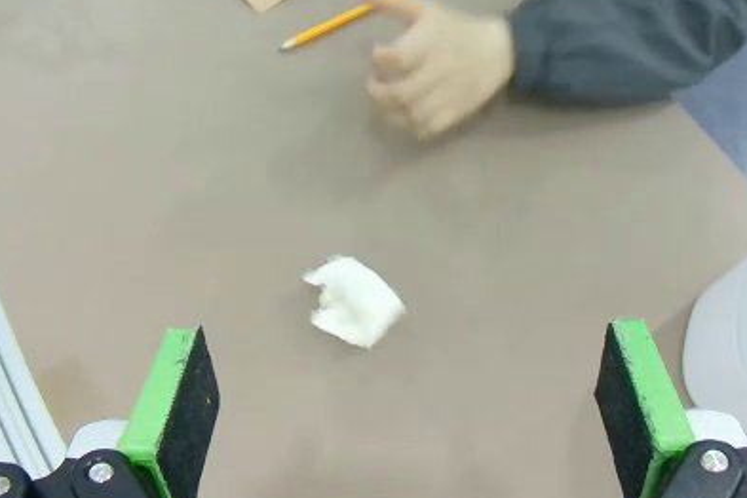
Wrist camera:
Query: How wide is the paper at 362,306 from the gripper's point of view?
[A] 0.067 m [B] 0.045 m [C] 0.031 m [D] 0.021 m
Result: A
